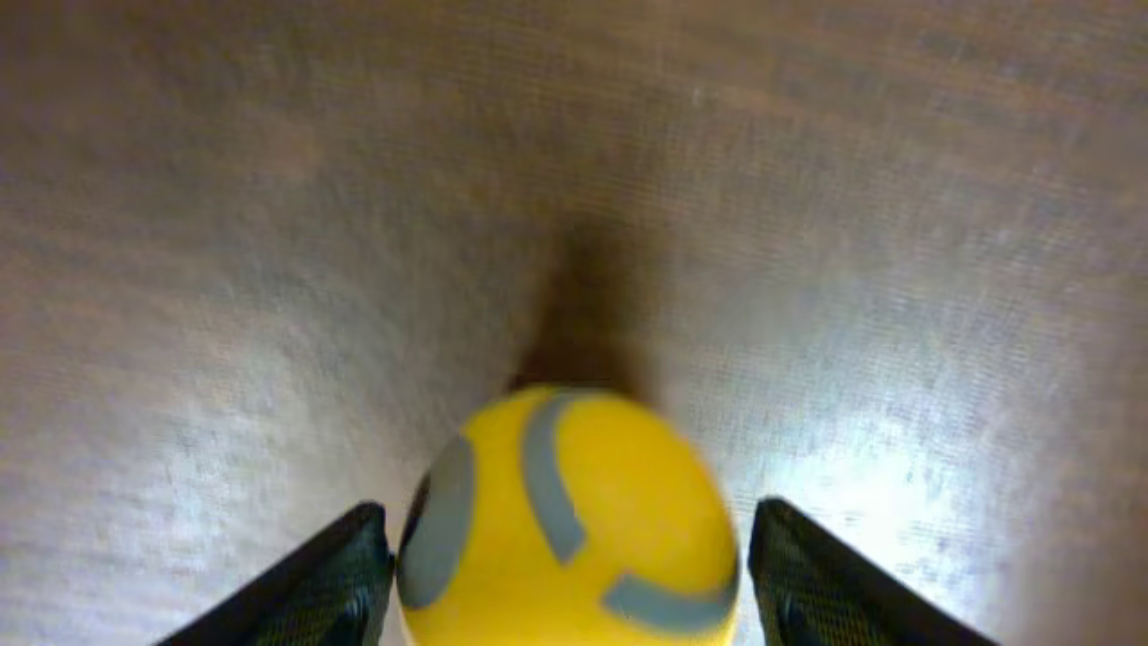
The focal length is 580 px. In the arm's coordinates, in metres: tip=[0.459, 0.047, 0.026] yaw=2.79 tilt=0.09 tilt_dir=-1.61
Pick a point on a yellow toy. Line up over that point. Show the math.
Yellow toy: at (567, 548)
Spot straight below the gripper: (570, 530)
Offset right in the image ≈ -0.001 m
Offset up in the image ≈ 0.007 m (as if seen from straight overhead; perspective puts the point's pixel below the landing spot)
Image right, in the arm's axes = (cos(yaw), sin(yaw)) = (cos(2.79), sin(2.79)) = (-0.939, 0.344)
Image up, in the arm's axes = (-sin(yaw), cos(yaw)) = (-0.344, -0.939)
Move = offset right × image right + offset up × image up = -0.001 × (-0.939, 0.344) + 0.007 × (-0.344, -0.939) = (-0.001, -0.007) m
New position = tip + move = (0.459, 0.047) + (-0.001, -0.007) = (0.458, 0.040) m
Distance to move = √((-0.001)² + (-0.007)²) = 0.007 m
Already lined up (within 0.02 m)? 0.007 < 0.02, so yes
